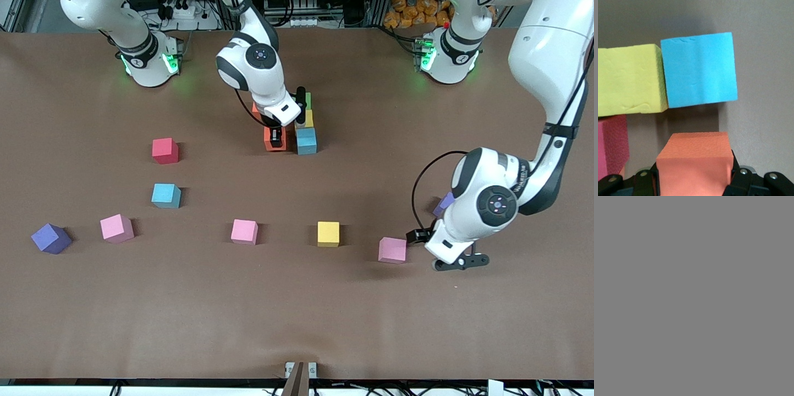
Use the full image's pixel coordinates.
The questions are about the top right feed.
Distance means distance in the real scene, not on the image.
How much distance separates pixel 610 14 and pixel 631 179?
0.19 metres

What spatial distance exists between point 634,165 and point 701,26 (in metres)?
0.19

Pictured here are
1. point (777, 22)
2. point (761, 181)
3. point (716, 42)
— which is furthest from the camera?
point (777, 22)

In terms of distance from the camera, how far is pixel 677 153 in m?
0.12

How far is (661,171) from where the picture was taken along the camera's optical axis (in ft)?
0.39

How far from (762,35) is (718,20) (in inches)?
2.26

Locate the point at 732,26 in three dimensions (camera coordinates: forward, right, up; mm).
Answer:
(189, 45, 87)

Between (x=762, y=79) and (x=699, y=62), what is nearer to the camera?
(x=699, y=62)

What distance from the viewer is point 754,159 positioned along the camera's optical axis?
0.20 metres

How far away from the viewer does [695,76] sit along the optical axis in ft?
0.45

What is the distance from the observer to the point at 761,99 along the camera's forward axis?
193 mm

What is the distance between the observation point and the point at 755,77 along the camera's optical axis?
19.2 cm

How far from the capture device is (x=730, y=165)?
11.5cm

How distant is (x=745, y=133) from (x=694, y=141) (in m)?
0.08

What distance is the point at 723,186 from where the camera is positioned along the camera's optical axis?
4.60 inches

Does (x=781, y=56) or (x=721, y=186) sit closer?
(x=721, y=186)

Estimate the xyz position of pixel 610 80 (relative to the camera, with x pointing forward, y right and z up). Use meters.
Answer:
(0.141, -0.073, 0.015)
